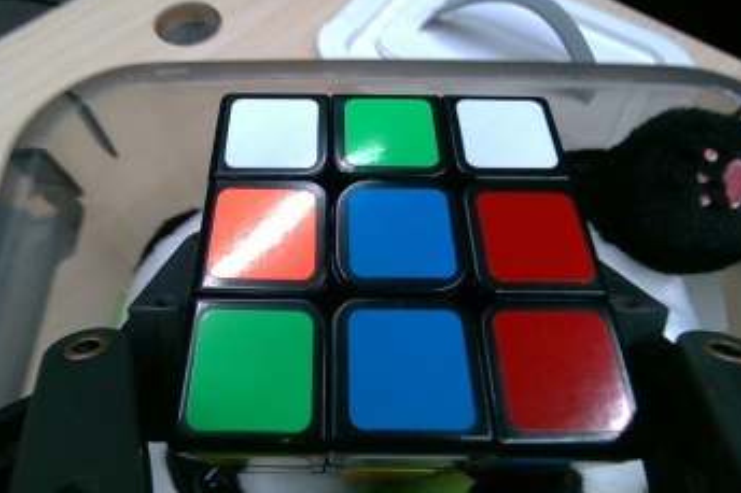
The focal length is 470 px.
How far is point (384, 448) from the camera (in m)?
0.062
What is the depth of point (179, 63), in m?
0.148
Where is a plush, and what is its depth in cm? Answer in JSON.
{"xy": [675, 188], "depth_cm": 12.9}
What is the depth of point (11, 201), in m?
0.123
